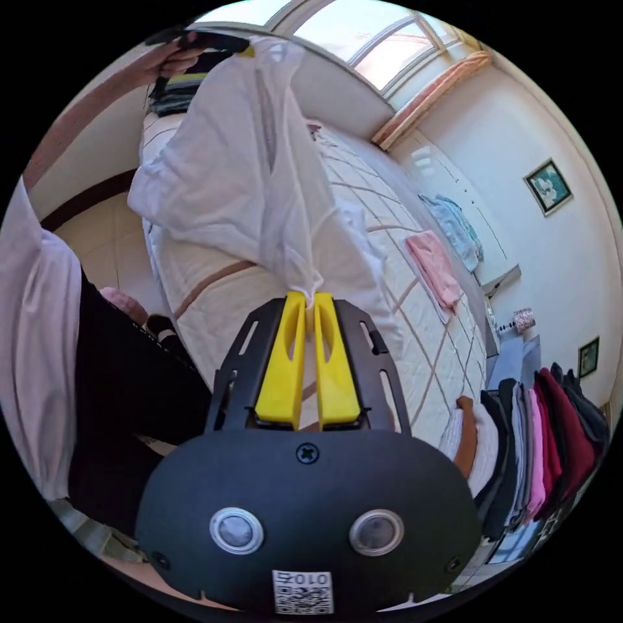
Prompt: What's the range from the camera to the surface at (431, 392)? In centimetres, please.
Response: 34.0 centimeters

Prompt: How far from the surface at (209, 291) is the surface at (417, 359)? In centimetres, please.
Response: 40.4 centimeters

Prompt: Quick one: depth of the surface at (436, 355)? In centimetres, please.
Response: 39.9 centimeters

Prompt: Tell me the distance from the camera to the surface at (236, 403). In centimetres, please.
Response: 6.2 centimeters

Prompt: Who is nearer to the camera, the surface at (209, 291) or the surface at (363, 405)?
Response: the surface at (363, 405)

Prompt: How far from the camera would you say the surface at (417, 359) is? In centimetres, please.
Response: 34.7 centimeters

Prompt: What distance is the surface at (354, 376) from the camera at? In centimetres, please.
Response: 7.4 centimeters

